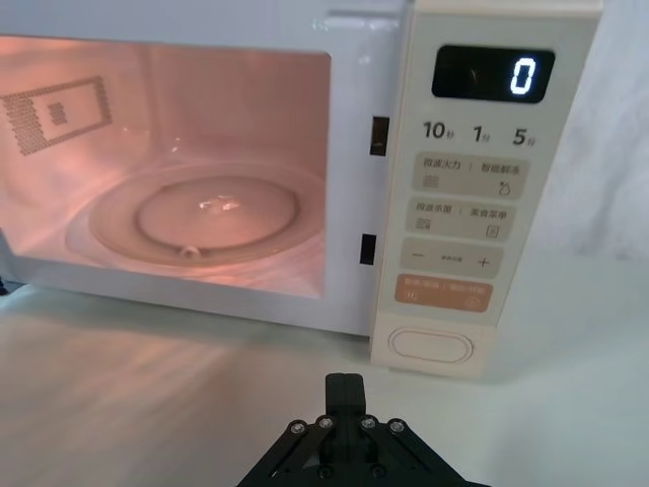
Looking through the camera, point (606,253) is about 0.553 metres away.
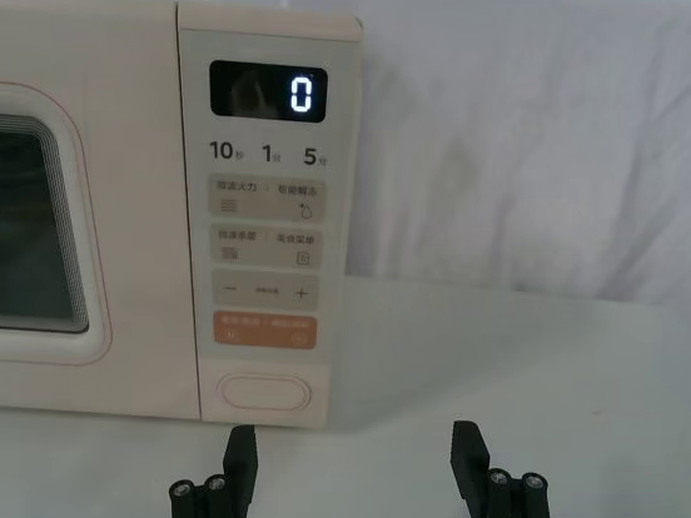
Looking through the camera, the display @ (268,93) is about 0.248 metres away.
